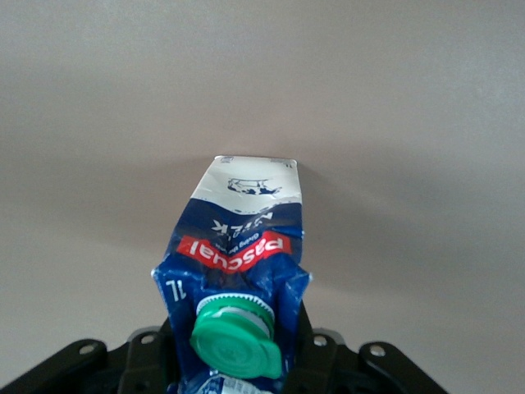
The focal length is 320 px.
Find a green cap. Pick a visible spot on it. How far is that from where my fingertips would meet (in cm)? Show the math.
Where the fingertips would meet: at (243, 313), depth ≈ 16.4 cm
Green cap: at (237, 339), depth ≈ 11.1 cm
Ahead = object depth − fingertip depth = 11.1 − 16.4 = -5.3 cm
Right of the fingertips ≈ 0.1 cm
Down from the fingertips ≈ -1.0 cm
Straight-line distance = √(ahead² + right² + down²) = √((-5.3)² + 0.1² + (-1.0)²) = 5.4 cm
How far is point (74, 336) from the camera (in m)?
0.372
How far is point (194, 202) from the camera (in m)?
0.179
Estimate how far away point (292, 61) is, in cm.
25.8
